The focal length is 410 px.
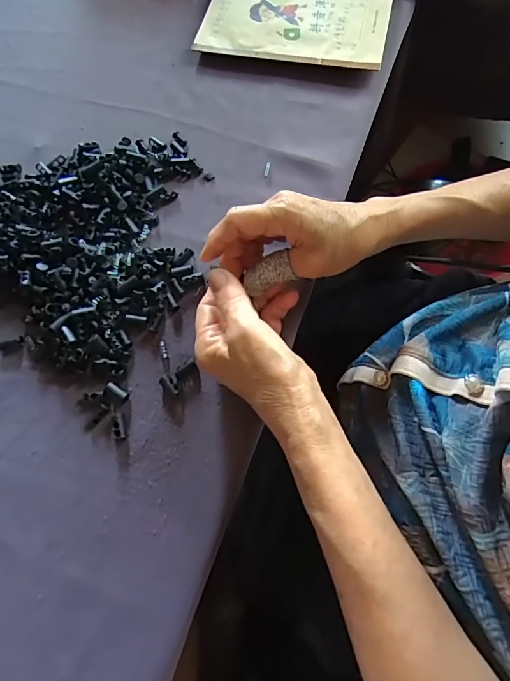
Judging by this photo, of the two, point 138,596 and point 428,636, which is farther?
point 138,596

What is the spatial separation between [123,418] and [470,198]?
31.7 centimetres

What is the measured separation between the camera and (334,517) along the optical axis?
256 millimetres

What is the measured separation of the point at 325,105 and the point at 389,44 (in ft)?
0.330

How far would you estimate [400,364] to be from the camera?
0.970ft

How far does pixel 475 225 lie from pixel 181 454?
28.7 centimetres

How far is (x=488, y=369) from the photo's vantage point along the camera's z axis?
0.898 feet

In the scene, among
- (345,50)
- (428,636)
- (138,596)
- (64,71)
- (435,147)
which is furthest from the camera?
(435,147)

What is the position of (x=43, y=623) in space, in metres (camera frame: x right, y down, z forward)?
(-0.132, 0.171, 0.338)

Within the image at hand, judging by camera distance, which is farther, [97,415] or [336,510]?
[97,415]

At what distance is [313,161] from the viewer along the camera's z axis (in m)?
0.365

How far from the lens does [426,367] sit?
0.291 metres

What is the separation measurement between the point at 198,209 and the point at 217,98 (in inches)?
5.41

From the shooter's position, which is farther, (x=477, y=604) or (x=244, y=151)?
(x=244, y=151)

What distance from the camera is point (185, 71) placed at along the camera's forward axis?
1.338ft

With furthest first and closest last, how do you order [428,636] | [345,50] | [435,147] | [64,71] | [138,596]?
[435,147] → [64,71] → [345,50] → [138,596] → [428,636]

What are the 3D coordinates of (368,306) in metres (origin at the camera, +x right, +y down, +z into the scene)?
(0.127, -0.042, 0.443)

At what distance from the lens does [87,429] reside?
1.156ft

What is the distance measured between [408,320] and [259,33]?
1.154 ft

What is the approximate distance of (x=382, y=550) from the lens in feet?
0.841

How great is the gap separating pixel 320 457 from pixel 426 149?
71.4cm

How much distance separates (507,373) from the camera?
0.768 feet

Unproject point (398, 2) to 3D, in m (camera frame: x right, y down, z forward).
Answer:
(0.167, -0.391, 0.382)
